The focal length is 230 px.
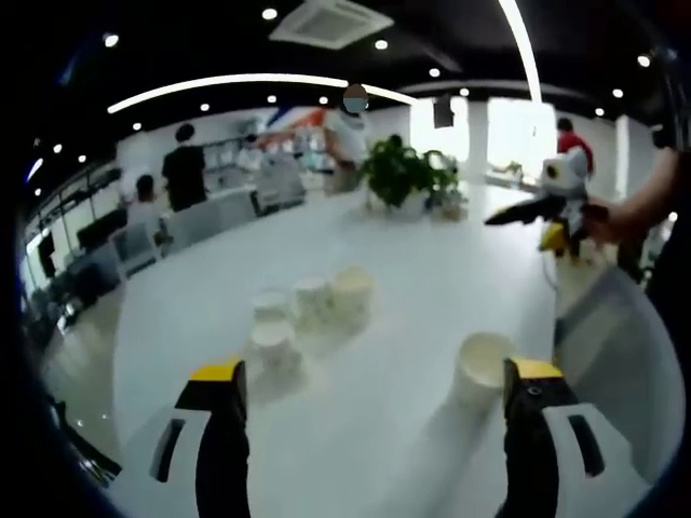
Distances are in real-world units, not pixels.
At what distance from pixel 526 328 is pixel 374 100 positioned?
22.923ft

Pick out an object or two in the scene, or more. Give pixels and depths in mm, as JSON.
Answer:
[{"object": "single cup", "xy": [481, 370], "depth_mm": 177}, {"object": "white table", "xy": [432, 281], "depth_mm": 488}, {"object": "potted plant", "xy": [405, 173], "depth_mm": 754}]

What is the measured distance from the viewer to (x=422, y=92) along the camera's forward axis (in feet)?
14.739

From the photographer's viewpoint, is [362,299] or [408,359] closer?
[408,359]

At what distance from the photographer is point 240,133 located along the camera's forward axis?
3782 mm

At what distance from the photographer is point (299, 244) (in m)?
0.722

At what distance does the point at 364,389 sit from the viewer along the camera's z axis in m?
0.269

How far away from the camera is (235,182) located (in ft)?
13.413

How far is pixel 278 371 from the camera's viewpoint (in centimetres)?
24.6

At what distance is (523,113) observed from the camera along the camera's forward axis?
3.360 meters

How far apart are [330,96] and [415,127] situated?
240.3 centimetres

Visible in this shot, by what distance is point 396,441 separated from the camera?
19.9cm

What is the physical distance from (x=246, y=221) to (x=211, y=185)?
13.182 feet

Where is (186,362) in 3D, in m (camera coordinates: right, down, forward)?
(-0.326, 0.171, 0.284)

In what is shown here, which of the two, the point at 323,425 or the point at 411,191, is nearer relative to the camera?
the point at 323,425

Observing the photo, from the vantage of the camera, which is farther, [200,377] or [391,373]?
[391,373]

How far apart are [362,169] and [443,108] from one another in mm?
1656

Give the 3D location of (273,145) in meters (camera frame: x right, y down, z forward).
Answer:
(-2.183, -2.751, 4.403)
